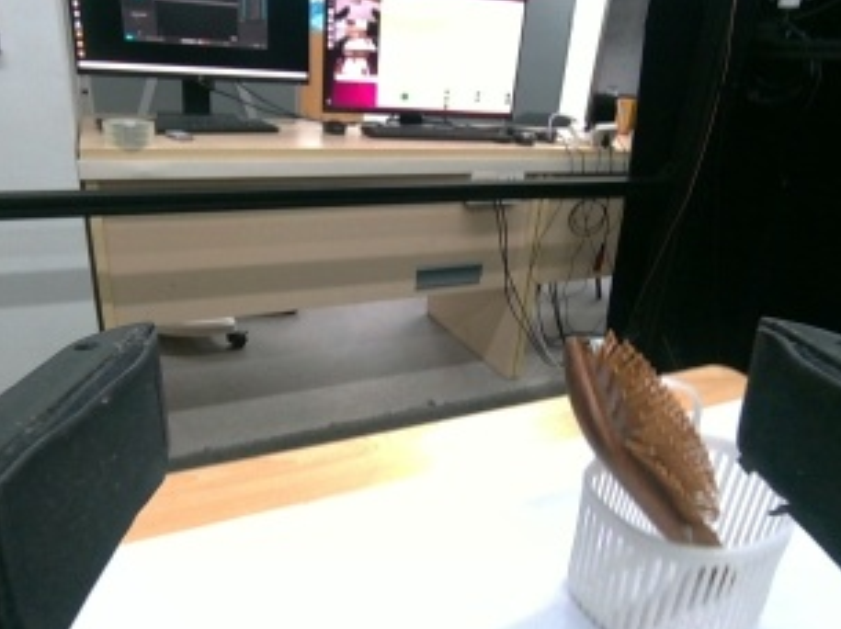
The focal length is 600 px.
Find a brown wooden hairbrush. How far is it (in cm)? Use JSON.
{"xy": [638, 428], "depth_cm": 28.1}
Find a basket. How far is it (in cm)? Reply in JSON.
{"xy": [649, 586], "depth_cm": 33.7}
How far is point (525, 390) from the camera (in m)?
1.89
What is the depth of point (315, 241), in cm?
151.6
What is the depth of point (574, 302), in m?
2.05
